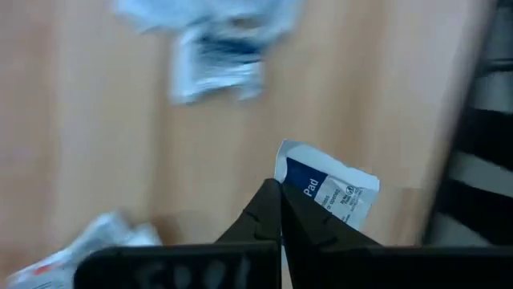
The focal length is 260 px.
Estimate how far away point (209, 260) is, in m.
0.036
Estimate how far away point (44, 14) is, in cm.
11.5
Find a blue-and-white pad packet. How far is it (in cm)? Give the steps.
Pixel: (339, 185)
Edge pixels: (277, 158), (371, 206)
Size in the image = √((371 - 277)² + (206 - 158)²) = 106 px
Actual size ≈ 4.4 cm
Distance from the camera = focal length × actual size / size in the image = 260 × 4.4 / 106 = 10.8 cm
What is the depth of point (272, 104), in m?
0.148
